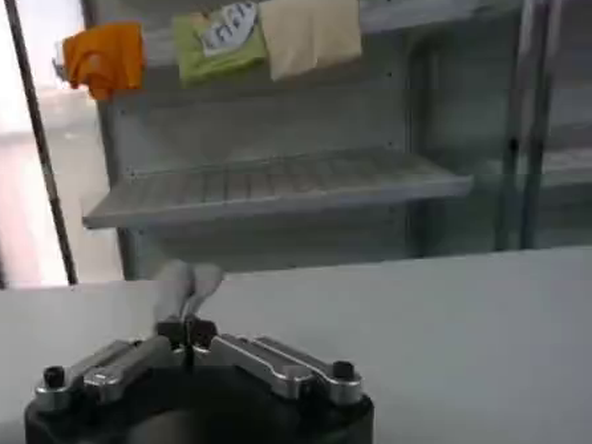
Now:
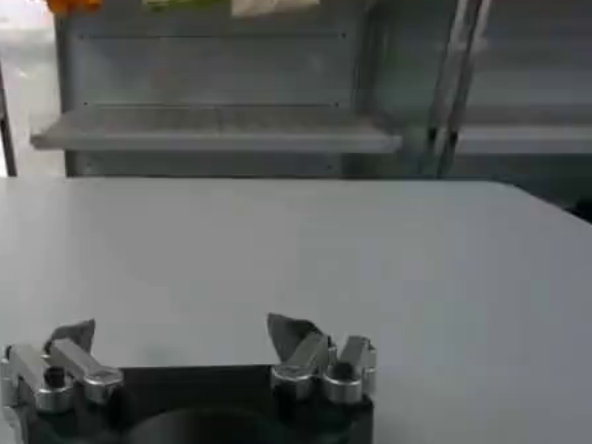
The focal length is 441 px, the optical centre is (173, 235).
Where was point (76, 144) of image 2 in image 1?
[127, 220]
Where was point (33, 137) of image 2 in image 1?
[85, 218]
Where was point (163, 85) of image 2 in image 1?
[208, 147]
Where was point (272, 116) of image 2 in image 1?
[324, 166]
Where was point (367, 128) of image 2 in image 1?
[430, 169]
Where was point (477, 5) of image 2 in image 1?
[543, 33]
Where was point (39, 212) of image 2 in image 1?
[96, 331]
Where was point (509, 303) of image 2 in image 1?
out of view
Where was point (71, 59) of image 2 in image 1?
[115, 134]
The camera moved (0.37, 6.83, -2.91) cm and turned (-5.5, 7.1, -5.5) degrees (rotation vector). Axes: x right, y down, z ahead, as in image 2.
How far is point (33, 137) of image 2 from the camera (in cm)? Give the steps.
Match in image 1: (85, 218)
Lens distortion: small
Corrected for the turn = (85, 218) rotated by (5.5, -7.1, 5.5) degrees = (30, 163)
Disparity in y = 163 - 137 = 26 px
Pixels from centre = 163 - 235 = -72 px
Depth = (focal length * move down - pixels from centre * move ahead) / disparity = (441 * 6.83 - (-72) * (-2.91)) / 26 = (3012.03 - 209.52) / 26 = 2802.51 / 26 = 107.8 cm
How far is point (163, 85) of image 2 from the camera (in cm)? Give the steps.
Match in image 1: (208, 147)
Lens distortion: small
Corrected for the turn = (208, 147) rotated by (5.5, -7.1, 5.5) degrees = (164, 104)
Disparity in y = 104 - 85 = 19 px
Pixels from centre = 104 - 235 = -131 px
Depth = (focal length * move down - pixels from centre * move ahead) / disparity = (441 * 6.83 - (-131) * (-2.91)) / 19 = (3012.03 - 381.21) / 19 = 2630.82 / 19 = 138.5 cm
